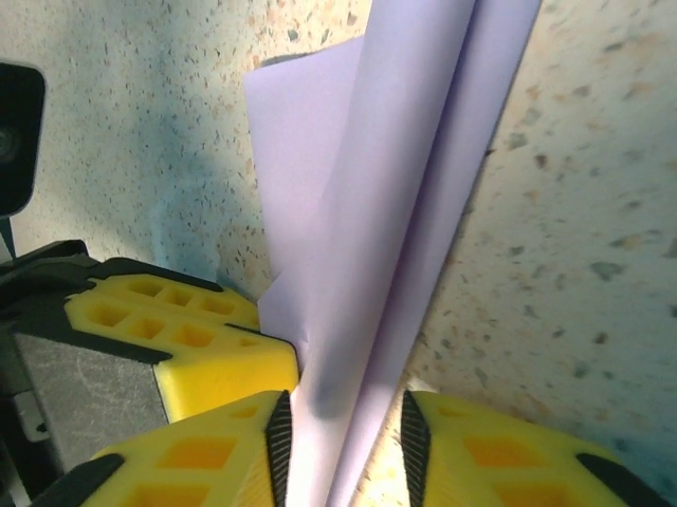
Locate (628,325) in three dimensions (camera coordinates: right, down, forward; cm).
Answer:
(4.7, 1.1, 6.6)

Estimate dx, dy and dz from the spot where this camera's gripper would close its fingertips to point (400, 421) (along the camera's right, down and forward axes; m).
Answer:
(0.012, 0.003, 0.001)

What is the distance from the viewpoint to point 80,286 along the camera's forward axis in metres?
0.12

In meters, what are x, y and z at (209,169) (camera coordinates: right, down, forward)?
(-0.047, -0.032, 0.150)

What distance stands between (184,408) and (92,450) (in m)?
0.03

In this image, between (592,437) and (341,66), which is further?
(341,66)

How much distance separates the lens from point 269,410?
0.258 feet

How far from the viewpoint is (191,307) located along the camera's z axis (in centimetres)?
12.6

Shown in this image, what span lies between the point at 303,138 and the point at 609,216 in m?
0.07

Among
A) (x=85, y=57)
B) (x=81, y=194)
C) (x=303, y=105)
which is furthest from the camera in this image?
(x=81, y=194)

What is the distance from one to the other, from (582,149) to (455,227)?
27mm

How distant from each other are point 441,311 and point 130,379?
73 millimetres

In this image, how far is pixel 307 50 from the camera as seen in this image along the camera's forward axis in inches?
4.21

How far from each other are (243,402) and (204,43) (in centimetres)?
12.1

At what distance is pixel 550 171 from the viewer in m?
0.07

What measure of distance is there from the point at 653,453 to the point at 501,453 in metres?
0.02

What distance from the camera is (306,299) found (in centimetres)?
11.4

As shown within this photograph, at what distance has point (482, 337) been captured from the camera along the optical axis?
8.5 cm

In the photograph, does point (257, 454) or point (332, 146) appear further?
point (332, 146)

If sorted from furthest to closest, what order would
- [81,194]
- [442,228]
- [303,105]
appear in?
1. [81,194]
2. [303,105]
3. [442,228]

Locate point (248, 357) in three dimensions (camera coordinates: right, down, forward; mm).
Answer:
(-24, 26, 109)

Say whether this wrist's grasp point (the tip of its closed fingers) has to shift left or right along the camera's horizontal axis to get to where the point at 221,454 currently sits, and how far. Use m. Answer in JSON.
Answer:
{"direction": "left", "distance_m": 0.021}

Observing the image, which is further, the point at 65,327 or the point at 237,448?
the point at 65,327

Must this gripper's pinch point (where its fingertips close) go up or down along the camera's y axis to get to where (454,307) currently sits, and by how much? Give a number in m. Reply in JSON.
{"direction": "up", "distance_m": 0.024}

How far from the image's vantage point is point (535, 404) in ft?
0.26

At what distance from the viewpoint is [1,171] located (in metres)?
0.11

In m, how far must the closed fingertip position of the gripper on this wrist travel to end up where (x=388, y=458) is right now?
0.03
